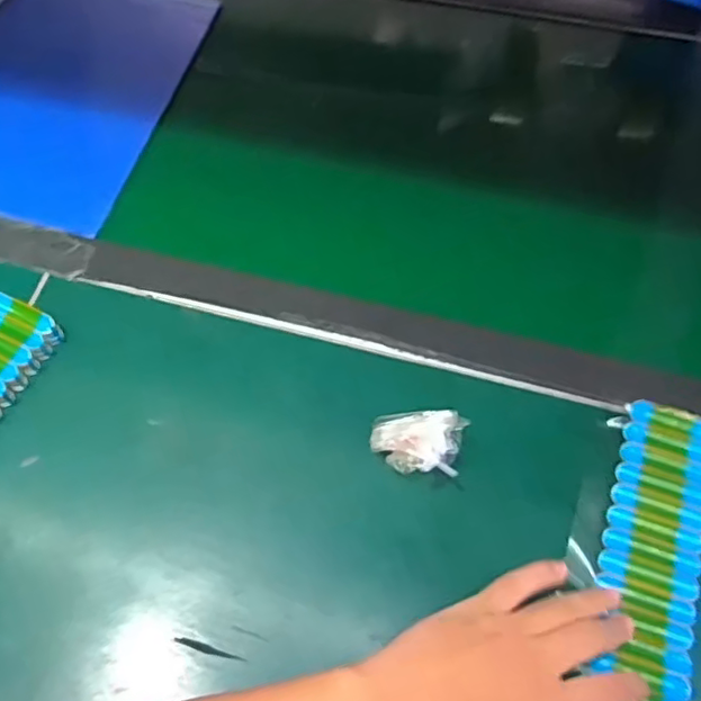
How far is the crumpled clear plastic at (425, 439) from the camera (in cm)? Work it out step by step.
Endpoints: (369, 442), (462, 442)
Actual span ≈ 6.4 cm
Span in pixels = 462 − 369 = 93 px
Focal length ≈ 660 px
Depth = focal length × actual span ÷ span in pixels = 660 × 6.4 ÷ 93 = 45.4 cm
